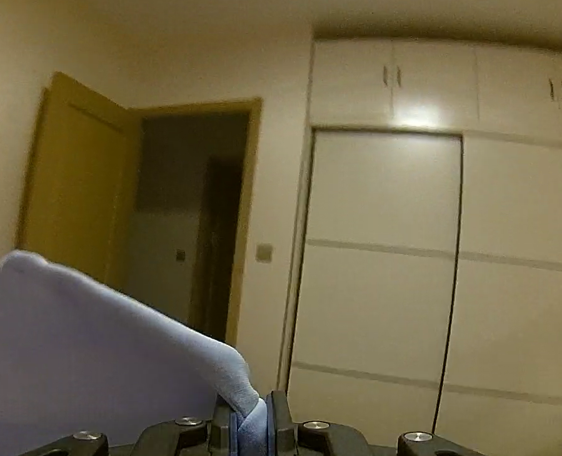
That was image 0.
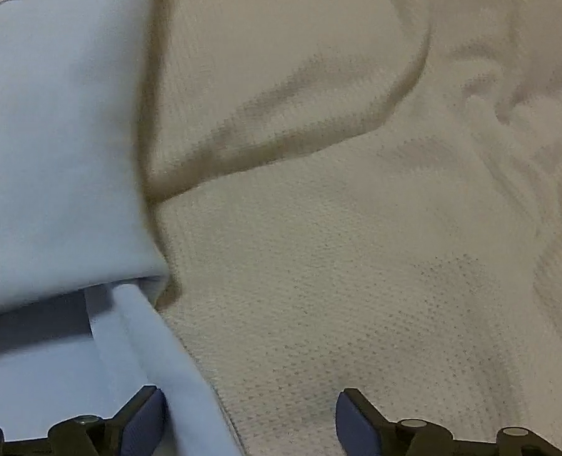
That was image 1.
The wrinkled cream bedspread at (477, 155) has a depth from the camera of 0.18 m.
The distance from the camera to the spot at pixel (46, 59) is 0.18 m.
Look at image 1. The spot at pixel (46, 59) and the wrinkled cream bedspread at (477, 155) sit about 0.19 m from each other.
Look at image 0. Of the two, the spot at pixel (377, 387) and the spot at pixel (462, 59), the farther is the spot at pixel (462, 59).
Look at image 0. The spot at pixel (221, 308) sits 2.97 m from the camera.
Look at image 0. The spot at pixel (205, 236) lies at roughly 3.09 m from the camera.
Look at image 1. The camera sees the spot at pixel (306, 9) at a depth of 0.20 m.
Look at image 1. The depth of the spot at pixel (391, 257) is 0.16 m.
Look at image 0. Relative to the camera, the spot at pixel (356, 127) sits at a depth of 2.61 m.
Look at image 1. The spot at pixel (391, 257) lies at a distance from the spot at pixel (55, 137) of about 0.13 m.
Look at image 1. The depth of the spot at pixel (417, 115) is 0.18 m.
